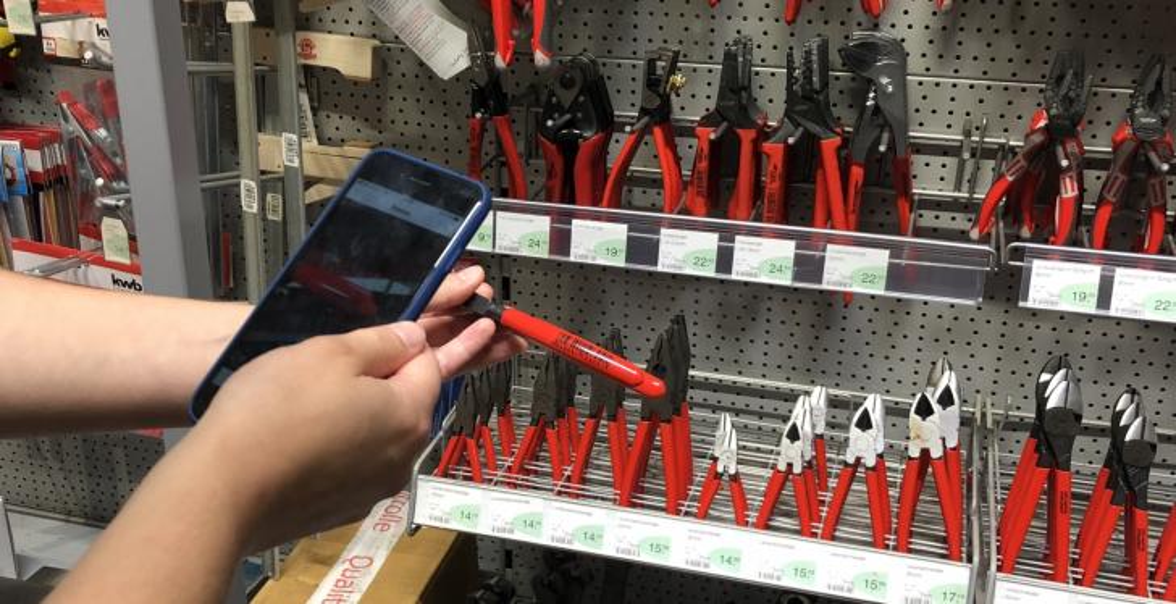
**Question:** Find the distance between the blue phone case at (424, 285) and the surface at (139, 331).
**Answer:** About 128 millimetres.

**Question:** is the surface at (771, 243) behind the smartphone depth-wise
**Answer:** Yes.

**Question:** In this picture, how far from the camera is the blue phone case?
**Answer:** About 575 millimetres.

